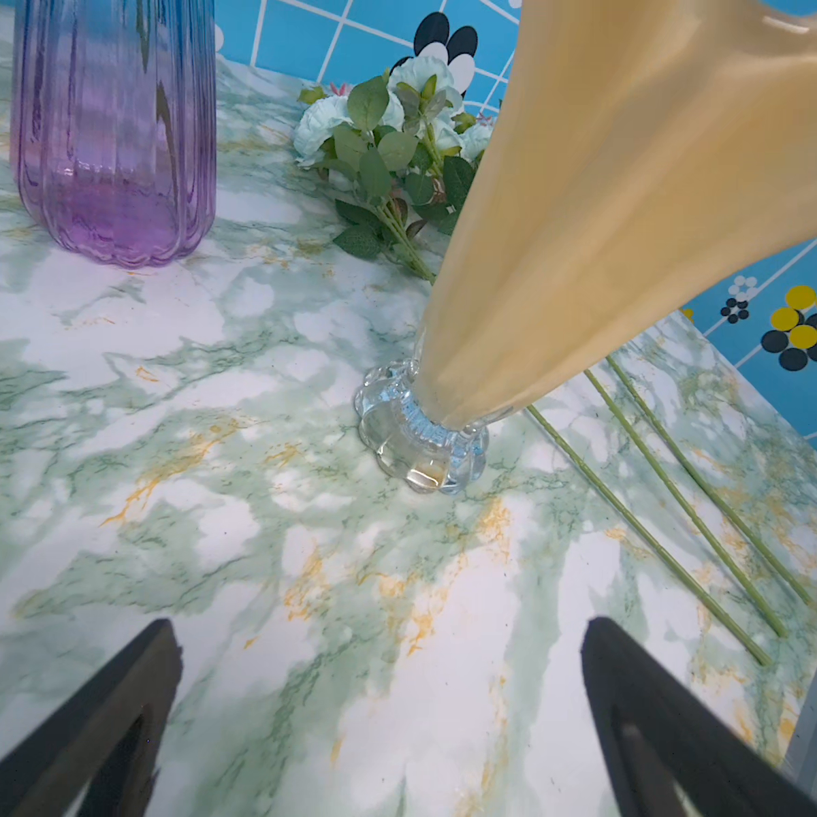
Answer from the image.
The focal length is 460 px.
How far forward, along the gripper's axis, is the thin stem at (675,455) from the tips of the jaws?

roughly 27.6 cm

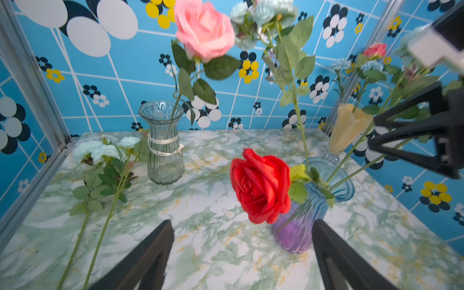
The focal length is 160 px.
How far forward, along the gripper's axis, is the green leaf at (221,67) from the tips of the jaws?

roughly 19.7 cm

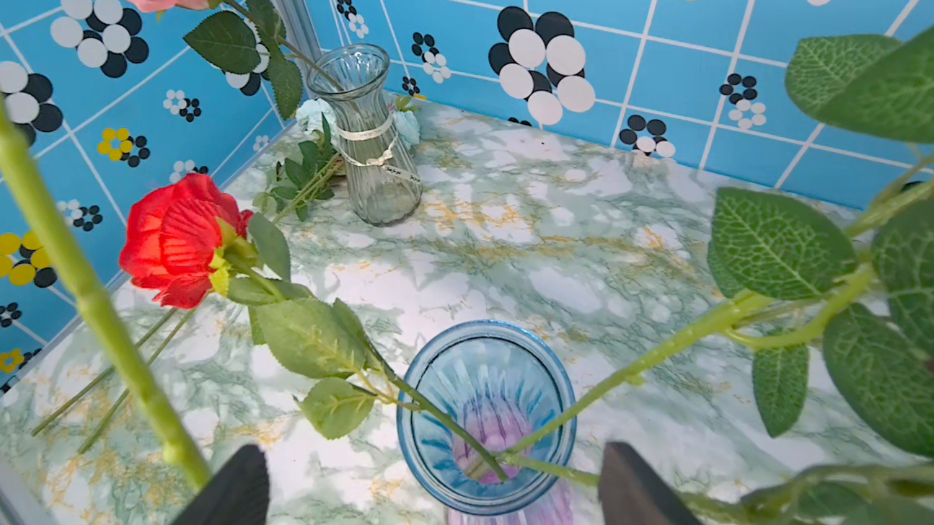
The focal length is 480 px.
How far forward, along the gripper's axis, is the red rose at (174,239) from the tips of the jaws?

roughly 16.9 cm

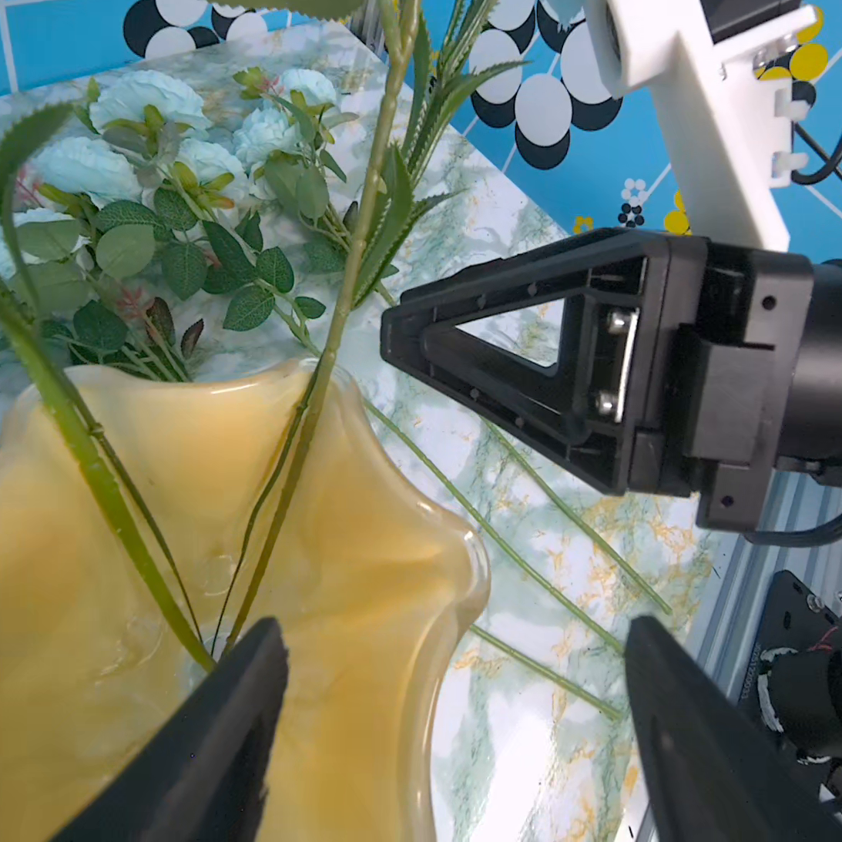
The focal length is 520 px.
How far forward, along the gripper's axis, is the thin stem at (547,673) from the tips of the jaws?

roughly 16.7 cm

